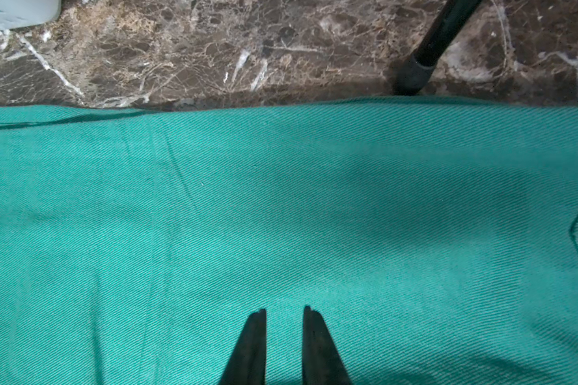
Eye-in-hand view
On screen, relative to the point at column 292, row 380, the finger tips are higher.
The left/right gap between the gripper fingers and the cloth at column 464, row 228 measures 10.7 centimeters right.
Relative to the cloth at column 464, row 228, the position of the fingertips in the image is lower.
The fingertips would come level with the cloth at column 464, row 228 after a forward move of 6.3 centimeters.
